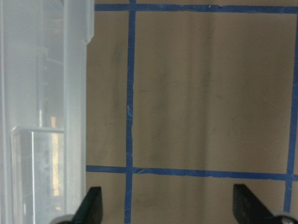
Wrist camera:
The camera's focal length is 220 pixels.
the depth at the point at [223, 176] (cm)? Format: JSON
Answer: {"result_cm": 32.7}
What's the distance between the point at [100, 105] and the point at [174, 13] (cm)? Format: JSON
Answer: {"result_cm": 17.3}
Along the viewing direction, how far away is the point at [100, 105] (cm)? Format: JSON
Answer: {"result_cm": 32.7}
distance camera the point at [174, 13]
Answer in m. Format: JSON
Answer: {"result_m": 0.313}
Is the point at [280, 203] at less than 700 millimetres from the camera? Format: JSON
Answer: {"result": true}
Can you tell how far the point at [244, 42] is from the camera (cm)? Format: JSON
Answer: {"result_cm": 31.1}
